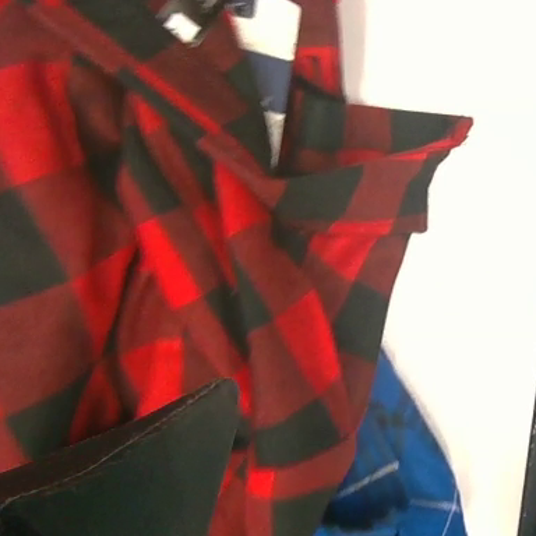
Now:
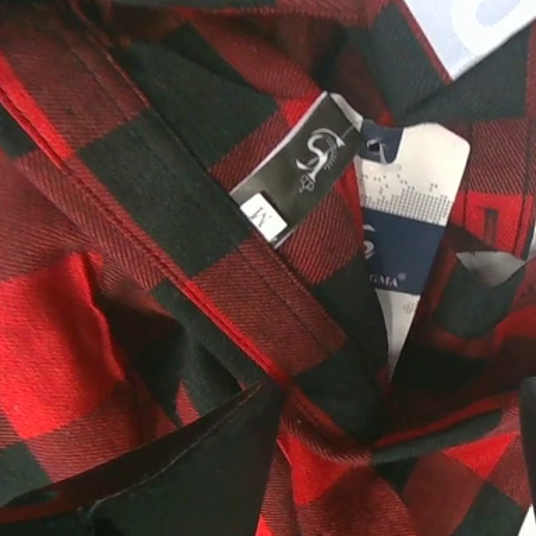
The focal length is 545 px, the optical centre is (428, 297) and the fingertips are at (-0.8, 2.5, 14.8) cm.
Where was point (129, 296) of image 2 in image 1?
[89, 101]
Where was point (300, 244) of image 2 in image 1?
[208, 48]
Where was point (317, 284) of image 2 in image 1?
[224, 71]
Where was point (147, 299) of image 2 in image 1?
[101, 104]
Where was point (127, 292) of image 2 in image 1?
[89, 97]
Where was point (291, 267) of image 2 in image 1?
[205, 59]
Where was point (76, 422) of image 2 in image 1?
[52, 176]
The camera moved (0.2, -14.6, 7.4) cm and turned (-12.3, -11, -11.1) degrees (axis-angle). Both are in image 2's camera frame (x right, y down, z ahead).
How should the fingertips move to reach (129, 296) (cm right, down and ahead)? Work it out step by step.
In image 1: (89, 101)
Lens distortion: small
Without the rotation = (89, 101) rotated by (12.3, 11, 11.1) degrees = (245, -74)
Shift in y = -74 - 296 = -370 px
Pixels from centre = -74 - 297 = -371 px
Depth = (focal length * move down - pixels from centre * move ahead) / shift = (545 * (-14.6) - (-371) * 7.4) / (-370) = (-7957 - (-2745.4)) / (-370) = -5211.6 / (-370) = 14.1 cm
Right of the camera = (x - centre x) * depth / focal length = (129 - 428) * 14.1 / 545 = -7.7 cm
Down from the camera = (y - centre y) * depth / focal length = (296 - 297) * 14.1 / 545 = 0.0 cm
From the fingertips = (right, down, depth) - fingertips = (-7.7, 0.0, 14.1) - (-0.8, 2.5, 14.8) = (-6.9, -2.5, -0.7) cm
Between the fingers? no
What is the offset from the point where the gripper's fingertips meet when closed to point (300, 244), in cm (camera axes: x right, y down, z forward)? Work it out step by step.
In image 1: (208, 48)
Lens distortion: small
Without the rotation = (208, 48) rotated by (12.3, 11, 11.1) degrees = (367, -126)
Shift in y = -126 - 244 = -370 px
Pixels from centre = -126 - 297 = -423 px
Depth = (focal length * move down - pixels from centre * move ahead) / shift = (545 * (-14.6) - (-423) * 7.4) / (-370) = (-7957 - (-3130.2)) / (-370) = -4826.8 / (-370) = 13.0 cm
Right of the camera = (x - centre x) * depth / focal length = (300 - 428) * 13.0 / 545 = -3.1 cm
Down from the camera = (y - centre y) * depth / focal length = (244 - 297) * 13.0 / 545 = -1.3 cm
From the fingertips = (right, down, depth) - fingertips = (-3.1, -1.3, 13.0) - (-0.8, 2.5, 14.8) = (-2.3, -3.8, -1.8) cm
Between the fingers? no
